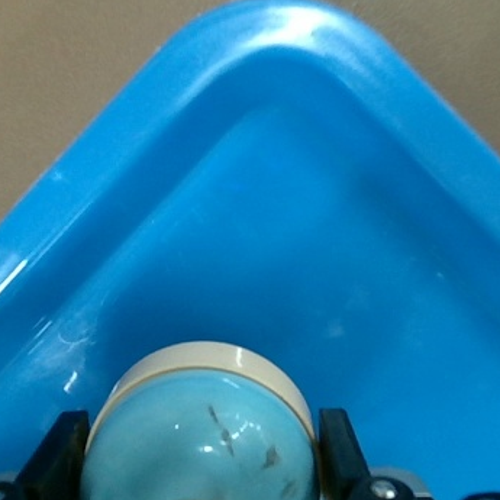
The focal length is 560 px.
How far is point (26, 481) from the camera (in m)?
0.118
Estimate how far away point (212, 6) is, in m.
0.164
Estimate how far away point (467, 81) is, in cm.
16.5
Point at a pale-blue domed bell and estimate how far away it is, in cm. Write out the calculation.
Pixel: (203, 460)
Endpoints: (84, 457), (316, 457)
Size in pixels = 316 - 84 = 232 px
Actual size ≈ 5.4 cm
Depth = focal length × actual size / size in pixels = 560 × 5.4 / 232 = 13.0 cm
